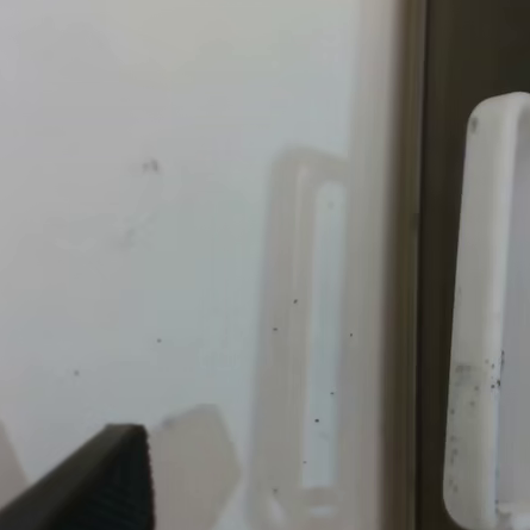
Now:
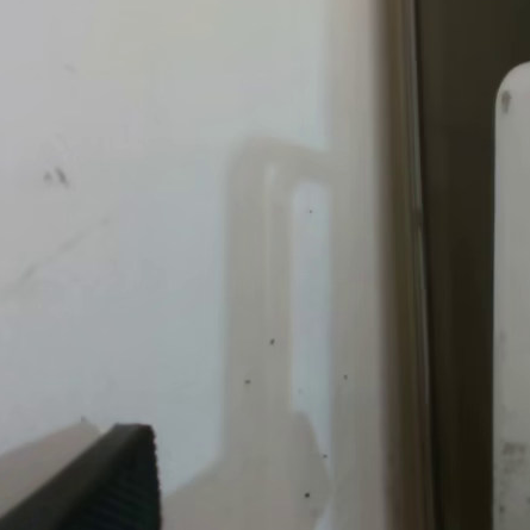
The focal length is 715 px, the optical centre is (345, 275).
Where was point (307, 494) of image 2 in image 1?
[317, 420]
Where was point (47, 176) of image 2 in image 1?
[144, 165]
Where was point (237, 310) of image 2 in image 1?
[271, 274]
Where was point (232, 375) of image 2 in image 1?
[265, 322]
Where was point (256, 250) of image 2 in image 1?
[288, 231]
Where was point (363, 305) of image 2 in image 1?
[369, 282]
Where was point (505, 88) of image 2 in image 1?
[474, 115]
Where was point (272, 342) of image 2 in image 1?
[295, 301]
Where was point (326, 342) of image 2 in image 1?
[338, 307]
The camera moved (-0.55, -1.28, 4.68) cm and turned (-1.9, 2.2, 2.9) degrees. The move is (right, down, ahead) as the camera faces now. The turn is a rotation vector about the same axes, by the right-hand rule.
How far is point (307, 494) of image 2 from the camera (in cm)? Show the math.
Same point in image 1: (317, 420)
Lens distortion: small
Without the rotation = (317, 420) rotated by (1.9, -2.2, -2.9) degrees = (296, 398)
Parallax in y = 398 - 494 = -96 px
Pixels from centre = 398 - 275 = 123 px
Depth = (focal length * move down - pixels from centre * move ahead) / parallax = (715 * (-1.28) - 123 * 4.68) / (-96) = (-915.2 - 575.64) / (-96) = -1490.84 / (-96) = 15.5 cm
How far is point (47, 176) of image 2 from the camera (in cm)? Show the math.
Same point in image 1: (144, 165)
Lens distortion: small
Without the rotation = (144, 165) rotated by (1.9, -2.2, -2.9) degrees = (107, 150)
Parallax in x = 107 - 47 = 60 px
Pixels from centre = 107 - 345 = -238 px
Depth = (focal length * move right - pixels from centre * move ahead) / parallax = (715 * (-0.55) - (-238) * 4.68) / 60 = (-393.25 - (-1113.84)) / 60 = 720.59 / 60 = 12.0 cm
